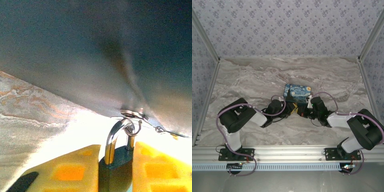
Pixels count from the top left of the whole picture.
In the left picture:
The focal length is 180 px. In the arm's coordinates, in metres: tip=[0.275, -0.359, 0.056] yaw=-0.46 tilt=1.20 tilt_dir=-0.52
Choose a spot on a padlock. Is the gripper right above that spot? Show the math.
Padlock: at (118, 171)
Where the gripper would land: (49, 132)
Gap right in the image ≈ -0.016 m, after correcting for the viewing angle (in raw pixels, the point is right of the landing spot)
Gap up in the image ≈ 0.009 m, after correcting for the viewing angle (in raw pixels, the point is below the landing spot)
Image right, in the arm's axes = (cos(yaw), sin(yaw)) = (cos(-0.46), sin(-0.46)) = (0.896, -0.444)
Image up, in the arm's axes = (-sin(yaw), cos(yaw)) = (0.444, 0.896)
Move = gap right × image right + gap up × image up = -0.016 × (0.896, -0.444) + 0.009 × (0.444, 0.896) = (-0.010, 0.015) m
Target = tip + move = (0.275, -0.359) + (-0.010, 0.015) = (0.265, -0.344) m
Distance to move = √((-0.010)² + 0.015²) = 0.018 m
Lined up (within 0.02 m)? 0.018 < 0.02, so yes
